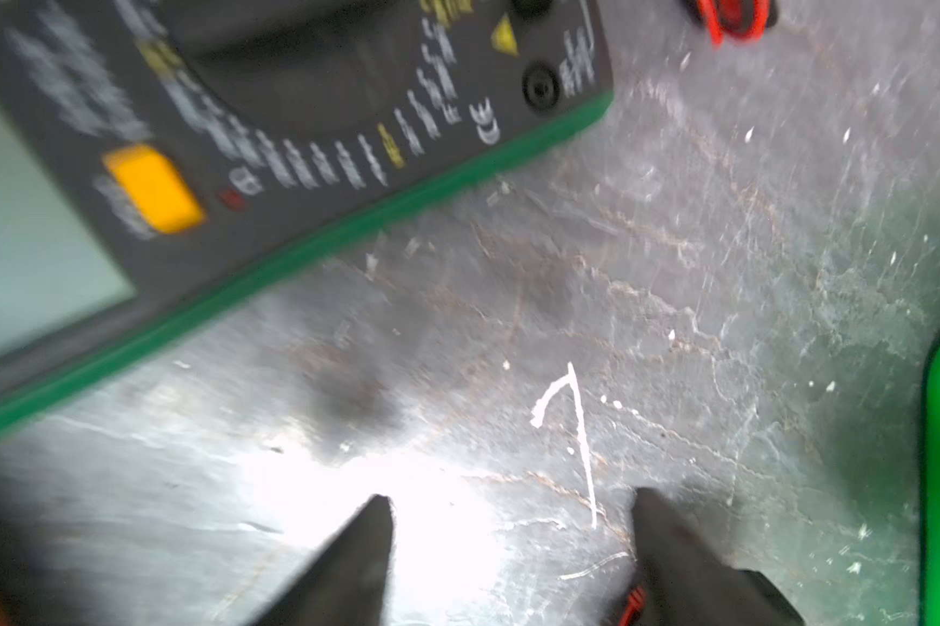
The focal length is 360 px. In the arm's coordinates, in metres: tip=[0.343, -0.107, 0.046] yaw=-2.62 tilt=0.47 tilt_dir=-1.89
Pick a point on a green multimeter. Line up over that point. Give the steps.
Green multimeter: pixel (215, 136)
Going straight down, the gripper lands at: (477, 447)
Offset right in the image ≈ -0.057 m
Offset up in the image ≈ 0.086 m
Image right, in the arm's axes = (cos(yaw), sin(yaw)) = (cos(-2.62), sin(-2.62)) = (-0.867, -0.498)
Image up, in the arm's axes = (-sin(yaw), cos(yaw)) = (0.498, -0.867)
Move = offset right · image right + offset up · image up = -0.057 · (-0.867, -0.498) + 0.086 · (0.498, -0.867) = (0.092, -0.046) m
Goal = tip + move = (0.343, -0.107) + (0.092, -0.046) = (0.435, -0.153) m
Length of the move = √(0.092² + (-0.046)²) = 0.103 m
Lined up before moving (within 0.02 m)? 0.103 ≥ 0.02, so no
